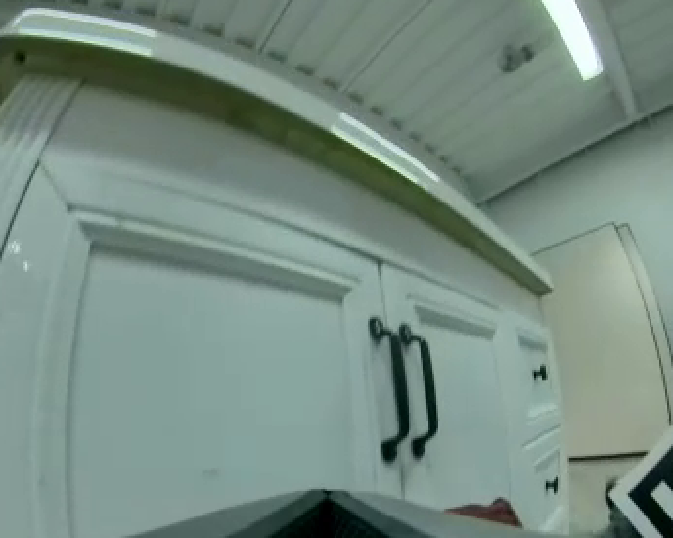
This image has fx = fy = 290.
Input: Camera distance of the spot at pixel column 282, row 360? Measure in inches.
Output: 7.8 inches
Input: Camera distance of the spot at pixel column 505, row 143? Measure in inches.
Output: 110.8 inches
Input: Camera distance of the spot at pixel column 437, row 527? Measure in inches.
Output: 2.4 inches
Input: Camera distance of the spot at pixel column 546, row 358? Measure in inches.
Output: 22.7 inches
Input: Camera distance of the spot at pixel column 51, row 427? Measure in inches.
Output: 3.7 inches
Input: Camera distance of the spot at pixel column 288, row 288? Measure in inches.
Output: 9.0 inches
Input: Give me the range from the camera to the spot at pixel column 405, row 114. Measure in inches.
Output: 101.9 inches
